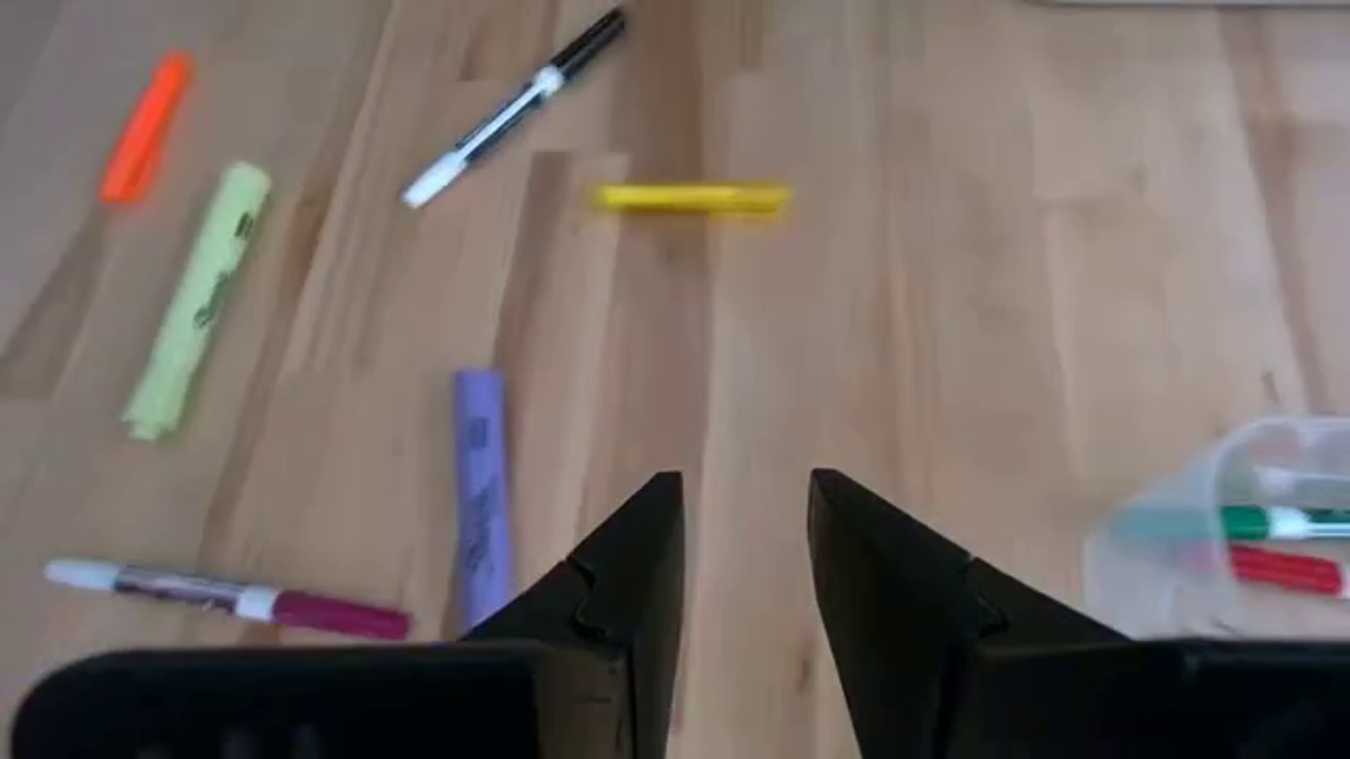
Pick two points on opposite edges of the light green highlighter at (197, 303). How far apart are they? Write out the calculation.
Physical span ≈ 12.3 cm
Edge pixels: (142, 438), (254, 168)
Span in the image = √((254 - 142)² + (438 - 168)²) = 292 px
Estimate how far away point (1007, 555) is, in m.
0.238
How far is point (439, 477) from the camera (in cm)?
25.8
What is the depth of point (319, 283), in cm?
29.1
